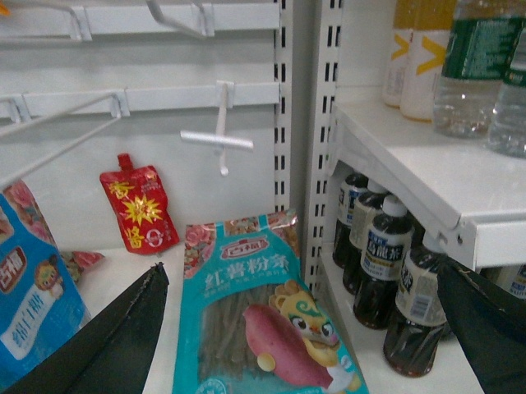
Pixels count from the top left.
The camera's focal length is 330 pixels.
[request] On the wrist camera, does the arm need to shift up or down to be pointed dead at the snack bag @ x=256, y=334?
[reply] Down.
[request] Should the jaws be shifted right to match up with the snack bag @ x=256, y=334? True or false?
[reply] False.
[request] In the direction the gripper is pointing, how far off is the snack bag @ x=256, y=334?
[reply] 16.9 centimeters.
